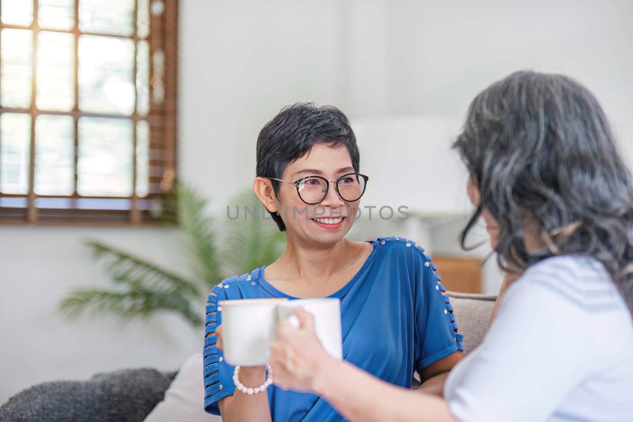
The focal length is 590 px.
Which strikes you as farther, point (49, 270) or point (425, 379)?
point (49, 270)

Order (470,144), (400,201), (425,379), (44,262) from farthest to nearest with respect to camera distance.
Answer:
(44,262) > (400,201) > (425,379) > (470,144)

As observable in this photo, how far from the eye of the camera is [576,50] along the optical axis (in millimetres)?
2594

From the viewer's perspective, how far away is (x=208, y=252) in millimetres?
3303

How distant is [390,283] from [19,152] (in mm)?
2747

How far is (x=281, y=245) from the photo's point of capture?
3.46 m

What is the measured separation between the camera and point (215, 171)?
143 inches

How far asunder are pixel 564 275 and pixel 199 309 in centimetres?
303

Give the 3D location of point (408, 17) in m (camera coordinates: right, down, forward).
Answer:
(0.58, -1.23, 3.72)

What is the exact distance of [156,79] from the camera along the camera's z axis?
3.52 meters

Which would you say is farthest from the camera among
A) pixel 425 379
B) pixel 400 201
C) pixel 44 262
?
pixel 44 262

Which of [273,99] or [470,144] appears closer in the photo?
[470,144]

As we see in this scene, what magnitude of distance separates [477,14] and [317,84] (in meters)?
1.11

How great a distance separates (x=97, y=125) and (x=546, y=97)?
122 inches

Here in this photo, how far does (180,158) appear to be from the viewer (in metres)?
3.57

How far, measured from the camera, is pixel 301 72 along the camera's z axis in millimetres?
3836

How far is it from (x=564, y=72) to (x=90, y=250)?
2656 mm

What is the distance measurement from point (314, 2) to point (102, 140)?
1.63m

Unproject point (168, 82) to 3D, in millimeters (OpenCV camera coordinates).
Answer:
(-887, -770, 3521)

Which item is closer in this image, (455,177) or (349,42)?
(455,177)

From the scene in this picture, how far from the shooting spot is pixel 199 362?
1693 millimetres

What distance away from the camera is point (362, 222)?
385 cm

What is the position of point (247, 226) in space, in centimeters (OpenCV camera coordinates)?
(-40, 9, 342)
